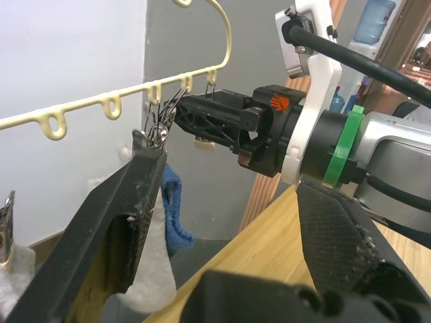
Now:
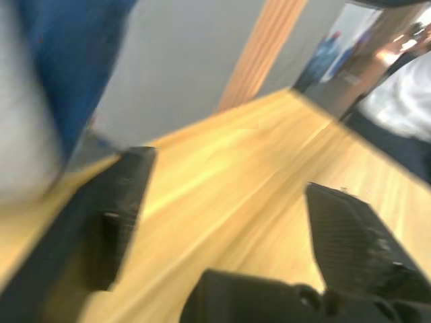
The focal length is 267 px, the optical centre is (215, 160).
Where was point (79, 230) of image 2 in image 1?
on the gripper
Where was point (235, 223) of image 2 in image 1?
hidden
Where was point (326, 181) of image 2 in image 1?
hidden
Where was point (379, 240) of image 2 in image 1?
on the gripper
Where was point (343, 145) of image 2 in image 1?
hidden
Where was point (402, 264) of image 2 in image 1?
on the gripper
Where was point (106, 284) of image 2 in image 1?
on the gripper
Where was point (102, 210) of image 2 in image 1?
on the gripper
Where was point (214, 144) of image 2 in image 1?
[258, 244]
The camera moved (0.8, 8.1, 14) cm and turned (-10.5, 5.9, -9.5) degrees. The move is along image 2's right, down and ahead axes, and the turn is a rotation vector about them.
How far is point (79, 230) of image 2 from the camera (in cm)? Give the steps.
In image 1: it moves with the camera, so can't triangulate
Estimated depth: about 6.4 cm
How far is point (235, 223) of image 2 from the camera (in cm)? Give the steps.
In image 1: hidden, so can't triangulate
Estimated depth: about 23.1 cm
